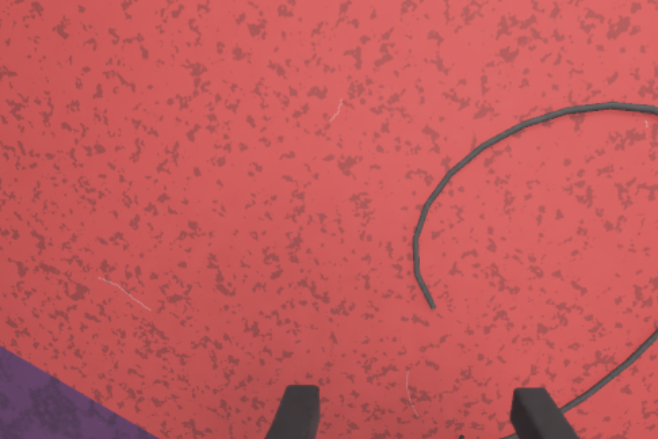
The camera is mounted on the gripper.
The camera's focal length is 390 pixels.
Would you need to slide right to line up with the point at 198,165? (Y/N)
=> N
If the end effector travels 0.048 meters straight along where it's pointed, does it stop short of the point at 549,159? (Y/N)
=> Y
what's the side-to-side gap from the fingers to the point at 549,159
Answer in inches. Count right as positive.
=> 3.1
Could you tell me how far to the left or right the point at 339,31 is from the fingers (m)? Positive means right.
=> -0.033
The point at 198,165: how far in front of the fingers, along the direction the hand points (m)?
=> 0.124
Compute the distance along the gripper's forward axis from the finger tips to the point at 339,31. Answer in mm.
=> 122
